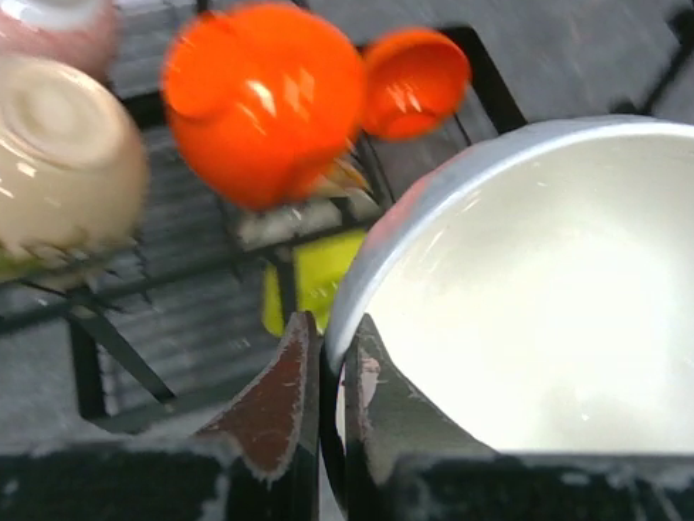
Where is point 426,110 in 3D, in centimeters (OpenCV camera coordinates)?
(7.6, -14.4, 58.7)

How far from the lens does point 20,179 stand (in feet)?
0.845

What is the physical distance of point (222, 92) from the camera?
290 mm

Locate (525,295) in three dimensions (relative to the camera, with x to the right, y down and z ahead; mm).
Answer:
(49, 10, 169)

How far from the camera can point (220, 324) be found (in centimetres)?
52.9

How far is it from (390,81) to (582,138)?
1.545 feet

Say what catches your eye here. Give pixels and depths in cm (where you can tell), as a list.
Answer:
- lime green bowl (328, 270)
- large white bowl (626, 305): 16.7 cm

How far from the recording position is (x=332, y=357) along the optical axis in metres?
0.114

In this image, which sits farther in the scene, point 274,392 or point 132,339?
point 132,339

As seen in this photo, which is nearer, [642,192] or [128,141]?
[642,192]

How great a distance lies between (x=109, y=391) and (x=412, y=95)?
37.3cm

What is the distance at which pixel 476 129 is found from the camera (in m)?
0.624

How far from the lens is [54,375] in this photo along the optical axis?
1.663 feet

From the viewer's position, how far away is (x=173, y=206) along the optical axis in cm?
57.8

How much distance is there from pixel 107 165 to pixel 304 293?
185 millimetres

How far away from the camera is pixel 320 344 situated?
0.394 ft

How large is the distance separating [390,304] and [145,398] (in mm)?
399

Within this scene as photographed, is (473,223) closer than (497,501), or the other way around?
(497,501)
